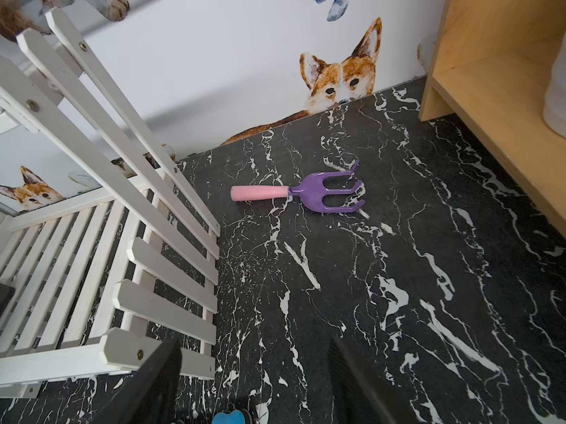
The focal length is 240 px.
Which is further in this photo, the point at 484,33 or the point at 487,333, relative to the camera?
the point at 484,33

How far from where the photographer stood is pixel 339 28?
16.86 inches

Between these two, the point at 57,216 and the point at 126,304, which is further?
the point at 57,216

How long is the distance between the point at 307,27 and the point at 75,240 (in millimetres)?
479

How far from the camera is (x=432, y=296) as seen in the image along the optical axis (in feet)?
0.915

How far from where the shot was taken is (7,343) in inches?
8.59

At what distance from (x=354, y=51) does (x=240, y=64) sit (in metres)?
0.212

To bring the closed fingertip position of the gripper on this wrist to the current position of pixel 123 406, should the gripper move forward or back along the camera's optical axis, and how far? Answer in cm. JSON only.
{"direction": "back", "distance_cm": 4.0}

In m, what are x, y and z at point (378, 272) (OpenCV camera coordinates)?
(0.113, 0.069, 0.304)

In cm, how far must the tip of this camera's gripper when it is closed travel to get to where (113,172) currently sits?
17.8

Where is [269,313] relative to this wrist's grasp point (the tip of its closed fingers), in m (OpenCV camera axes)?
(-0.008, 0.070, 0.211)

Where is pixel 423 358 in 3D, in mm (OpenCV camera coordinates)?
(136, 135, 251)

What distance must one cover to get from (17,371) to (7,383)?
0.011 metres

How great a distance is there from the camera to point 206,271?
1.036 ft

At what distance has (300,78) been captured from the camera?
0.481 meters

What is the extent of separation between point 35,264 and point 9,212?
0.577 m

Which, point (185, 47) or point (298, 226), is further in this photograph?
point (185, 47)

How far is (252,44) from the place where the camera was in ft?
1.395

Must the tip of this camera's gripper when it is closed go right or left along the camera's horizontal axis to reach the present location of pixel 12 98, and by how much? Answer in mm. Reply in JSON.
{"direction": "left", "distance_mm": 144}

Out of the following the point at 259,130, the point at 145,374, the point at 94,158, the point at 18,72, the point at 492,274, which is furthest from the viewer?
the point at 259,130

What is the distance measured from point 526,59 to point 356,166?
22.0 centimetres

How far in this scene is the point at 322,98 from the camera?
1.690 feet

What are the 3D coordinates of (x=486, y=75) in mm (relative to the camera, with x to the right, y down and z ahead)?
(254, -160, 336)

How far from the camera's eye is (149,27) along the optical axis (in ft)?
1.240

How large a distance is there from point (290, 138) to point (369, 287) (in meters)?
0.299

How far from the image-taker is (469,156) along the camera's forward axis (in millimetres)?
363

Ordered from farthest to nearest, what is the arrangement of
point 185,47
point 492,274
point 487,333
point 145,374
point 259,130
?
1. point 259,130
2. point 185,47
3. point 492,274
4. point 487,333
5. point 145,374
